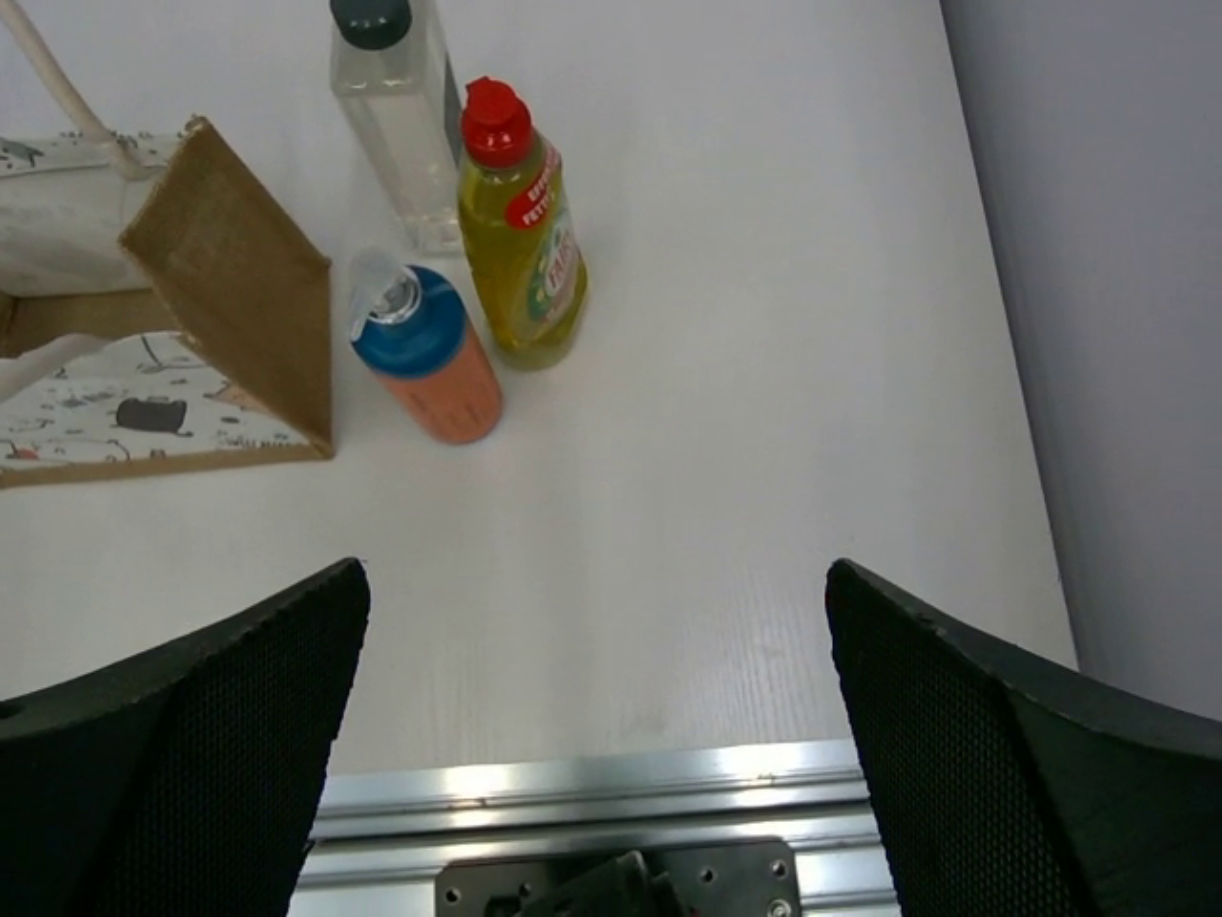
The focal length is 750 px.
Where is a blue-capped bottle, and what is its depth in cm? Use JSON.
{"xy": [413, 335], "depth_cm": 33.6}
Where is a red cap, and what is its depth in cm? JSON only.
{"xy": [499, 132], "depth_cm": 30.1}
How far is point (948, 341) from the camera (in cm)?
49.2
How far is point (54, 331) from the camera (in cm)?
49.1
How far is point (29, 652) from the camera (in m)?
0.445
